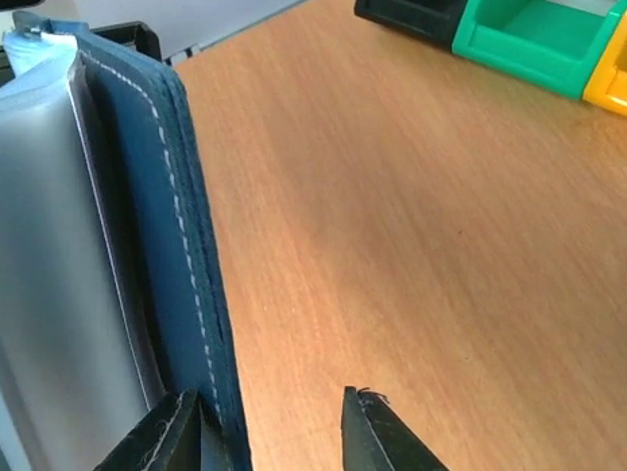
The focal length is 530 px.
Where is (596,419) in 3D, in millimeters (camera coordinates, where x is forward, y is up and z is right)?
(348, -115, 178)

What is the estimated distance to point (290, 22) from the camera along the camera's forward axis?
61.9 centimetres

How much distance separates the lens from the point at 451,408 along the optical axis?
372 mm

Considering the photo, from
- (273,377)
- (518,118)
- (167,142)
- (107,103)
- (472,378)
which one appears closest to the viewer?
(167,142)

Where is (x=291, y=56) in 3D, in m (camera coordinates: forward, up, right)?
(0.588, 0.200, -0.024)

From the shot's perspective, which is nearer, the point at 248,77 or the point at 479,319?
the point at 479,319

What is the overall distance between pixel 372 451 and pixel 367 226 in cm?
38.7

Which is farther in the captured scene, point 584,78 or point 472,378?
point 584,78

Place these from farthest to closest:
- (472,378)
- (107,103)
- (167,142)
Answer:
(472,378) > (107,103) > (167,142)

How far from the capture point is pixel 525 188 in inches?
17.30

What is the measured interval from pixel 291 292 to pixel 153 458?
378mm

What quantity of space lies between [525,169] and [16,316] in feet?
1.379

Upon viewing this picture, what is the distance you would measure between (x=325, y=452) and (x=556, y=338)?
0.178m

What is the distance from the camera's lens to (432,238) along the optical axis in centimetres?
43.8

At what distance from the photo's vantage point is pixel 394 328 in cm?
40.8

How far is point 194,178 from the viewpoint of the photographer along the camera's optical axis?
8.4 centimetres

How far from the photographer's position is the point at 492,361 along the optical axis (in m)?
0.380

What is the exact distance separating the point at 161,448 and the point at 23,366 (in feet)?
0.190

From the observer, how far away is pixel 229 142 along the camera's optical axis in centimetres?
54.8

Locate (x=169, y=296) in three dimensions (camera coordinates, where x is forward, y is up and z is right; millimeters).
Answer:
(103, -12, -28)

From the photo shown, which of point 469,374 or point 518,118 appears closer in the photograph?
point 469,374

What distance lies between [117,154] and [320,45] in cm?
51.9

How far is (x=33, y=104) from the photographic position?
0.324 feet
